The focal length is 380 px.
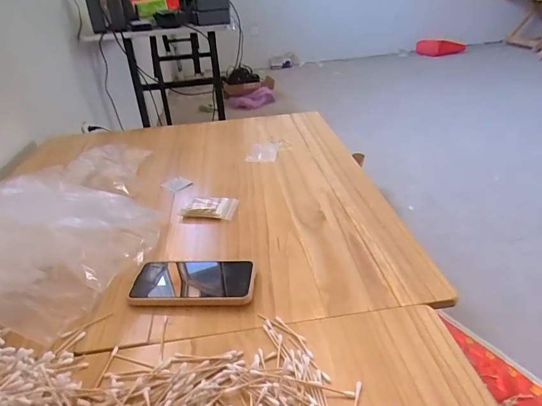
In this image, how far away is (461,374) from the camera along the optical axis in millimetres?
390

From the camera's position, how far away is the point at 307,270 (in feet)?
1.819

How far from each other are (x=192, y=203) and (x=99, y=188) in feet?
0.606

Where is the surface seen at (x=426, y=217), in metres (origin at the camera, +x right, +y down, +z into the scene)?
(0.654, 0.060, 1.614)

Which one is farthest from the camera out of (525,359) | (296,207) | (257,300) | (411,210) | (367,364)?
(411,210)

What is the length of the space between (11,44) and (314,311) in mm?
1611

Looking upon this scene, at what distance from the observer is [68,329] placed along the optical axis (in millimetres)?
482

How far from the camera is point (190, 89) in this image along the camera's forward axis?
2144 mm

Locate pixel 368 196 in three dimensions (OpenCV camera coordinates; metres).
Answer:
(0.187, -0.012, 0.737)

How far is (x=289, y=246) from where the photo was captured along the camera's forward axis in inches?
23.85

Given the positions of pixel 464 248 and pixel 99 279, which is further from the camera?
pixel 464 248

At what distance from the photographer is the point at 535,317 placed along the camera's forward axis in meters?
1.124

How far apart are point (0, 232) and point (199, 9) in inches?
70.50

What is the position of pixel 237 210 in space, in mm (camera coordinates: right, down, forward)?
(-61, 13, 699)

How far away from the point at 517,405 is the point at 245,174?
0.817 meters

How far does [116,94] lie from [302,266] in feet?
5.250

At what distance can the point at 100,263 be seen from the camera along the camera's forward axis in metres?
0.536

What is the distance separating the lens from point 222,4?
1947 mm

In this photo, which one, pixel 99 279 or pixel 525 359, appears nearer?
pixel 99 279

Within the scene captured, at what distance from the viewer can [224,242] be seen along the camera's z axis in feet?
2.026

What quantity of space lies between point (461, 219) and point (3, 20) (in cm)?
193.4

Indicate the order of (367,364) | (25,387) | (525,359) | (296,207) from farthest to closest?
(525,359), (296,207), (367,364), (25,387)

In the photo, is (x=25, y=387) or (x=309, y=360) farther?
(x=309, y=360)
